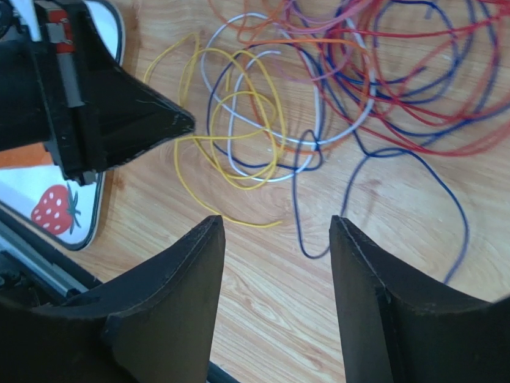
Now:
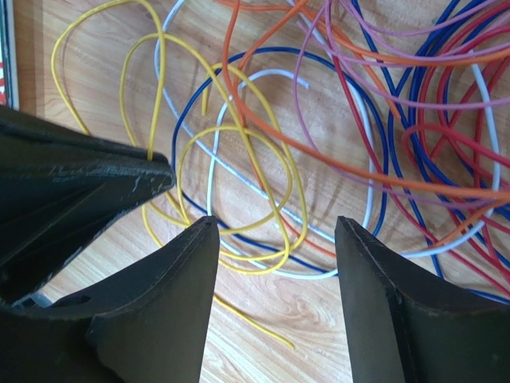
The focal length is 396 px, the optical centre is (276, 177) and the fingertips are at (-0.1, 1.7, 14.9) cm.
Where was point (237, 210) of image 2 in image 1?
[246, 147]
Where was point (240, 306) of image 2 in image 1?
[247, 220]
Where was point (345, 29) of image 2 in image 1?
[294, 22]
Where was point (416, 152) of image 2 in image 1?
[334, 72]
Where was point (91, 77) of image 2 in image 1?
[165, 89]
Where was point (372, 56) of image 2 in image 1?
[306, 30]
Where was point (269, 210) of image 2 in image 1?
[266, 141]
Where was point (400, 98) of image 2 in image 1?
[321, 39]
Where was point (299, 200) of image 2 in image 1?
[281, 128]
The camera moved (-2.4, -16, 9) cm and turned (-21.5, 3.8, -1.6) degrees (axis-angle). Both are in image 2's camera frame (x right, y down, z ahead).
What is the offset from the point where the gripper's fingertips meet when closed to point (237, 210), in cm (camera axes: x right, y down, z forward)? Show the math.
Same point in image 1: (246, 147)
Lens distortion: small
Corrected for the turn = (246, 147) rotated by (21.5, -3.8, 1.6) degrees = (218, -17)
Parallax in y = -17 - 210 = -227 px
Pixels from centre = -17 - 177 = -194 px
Depth = (focal length × move down - pixels from centre × move ahead) / parallax = (396 × (-16) - (-194) × 9) / (-227) = (-6336 - (-1746)) / (-227) = -4590 / (-227) = 20.2 cm
Right of the camera = (x - centre x) × depth / focal length = (237 - 276) × 20.2 / 396 = -2.0 cm
Down from the camera = (y - centre y) × depth / focal length = (210 - 177) × 20.2 / 396 = 1.7 cm
Offset = (right, down, depth) - fingertips = (-2.0, 1.7, 20.2) - (-0.1, 1.7, 14.9) = (-1.9, 0.0, 5.3) cm
Would closing now pinch that exact spot? no
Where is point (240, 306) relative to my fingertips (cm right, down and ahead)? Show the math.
Same point in image 1: (247, 220)
Lens distortion: small
Corrected for the turn = (247, 220) rotated by (21.5, -3.8, 1.6) degrees = (220, 67)
Parallax in y = 67 - 306 = -239 px
Pixels from centre = 67 - 177 = -110 px
Depth = (focal length × move down - pixels from centre × move ahead) / parallax = (396 × (-16) - (-110) × 9) / (-239) = (-6336 - (-990)) / (-239) = -5346 / (-239) = 22.4 cm
Right of the camera = (x - centre x) × depth / focal length = (240 - 276) × 22.4 / 396 = -2.0 cm
Down from the camera = (y - centre y) × depth / focal length = (306 - 177) × 22.4 / 396 = 7.3 cm
Offset = (right, down, depth) - fingertips = (-2.0, 7.3, 22.4) - (-0.1, 1.7, 14.9) = (-1.9, 5.6, 7.5) cm
Would closing now pinch that exact spot? no
